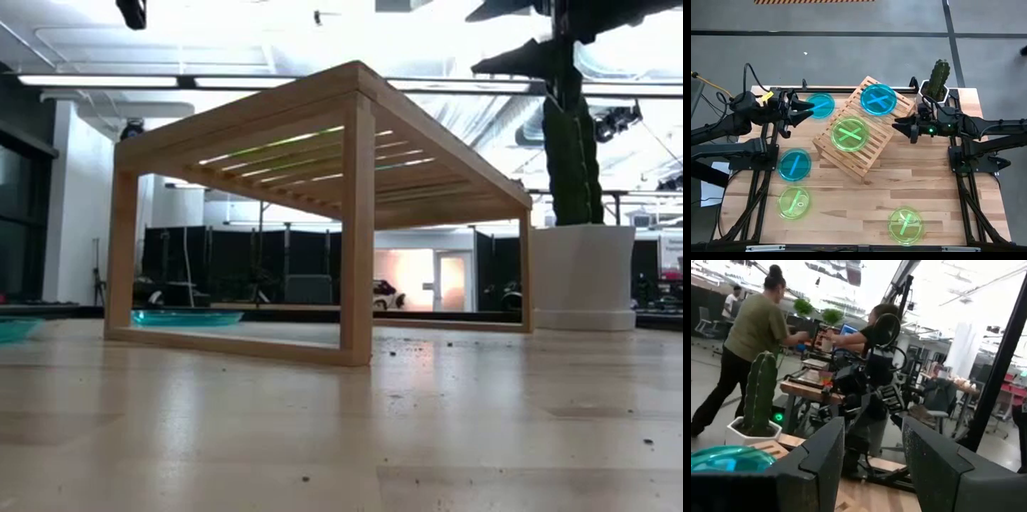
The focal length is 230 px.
<question>Which is the far one, the spot at pixel [807, 365] or the teal plate near [724, 458]?</question>
<answer>The spot at pixel [807, 365] is further.</answer>
<question>Looking at this photo, what's the depth of the spot at pixel [838, 300]? No need to be exact.</question>
<answer>It's roughly 5.3 metres from the lens.</answer>
<question>So how far away from us is the spot at pixel [980, 348] in this picture? No need to be exact.</question>
<answer>4.9 metres.</answer>
<question>Looking at this photo, what's the depth of the spot at pixel [701, 397]? No need to be exact.</question>
<answer>Around 3.3 metres.</answer>
<question>Which lies at a shorter distance from the camera: the spot at pixel [965, 319] or the spot at pixel [956, 485]?</question>
<answer>The spot at pixel [956, 485], I think.</answer>
